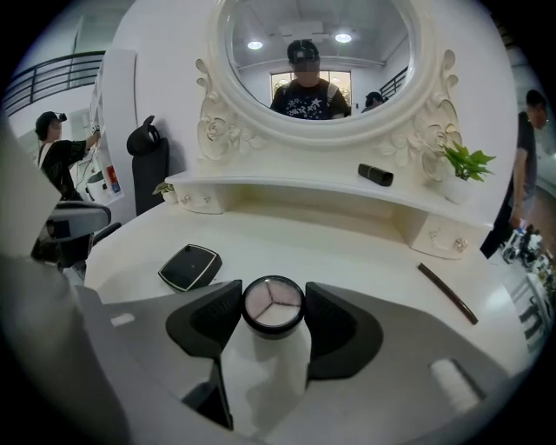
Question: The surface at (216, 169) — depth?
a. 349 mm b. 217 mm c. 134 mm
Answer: a.

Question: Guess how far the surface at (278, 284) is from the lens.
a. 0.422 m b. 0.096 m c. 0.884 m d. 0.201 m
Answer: b.

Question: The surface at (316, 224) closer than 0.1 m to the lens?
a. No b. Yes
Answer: a.

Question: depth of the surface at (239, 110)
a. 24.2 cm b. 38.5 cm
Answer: a.

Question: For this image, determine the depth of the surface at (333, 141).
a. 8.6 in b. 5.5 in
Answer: a.

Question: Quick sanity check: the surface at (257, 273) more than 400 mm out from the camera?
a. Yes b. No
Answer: b.

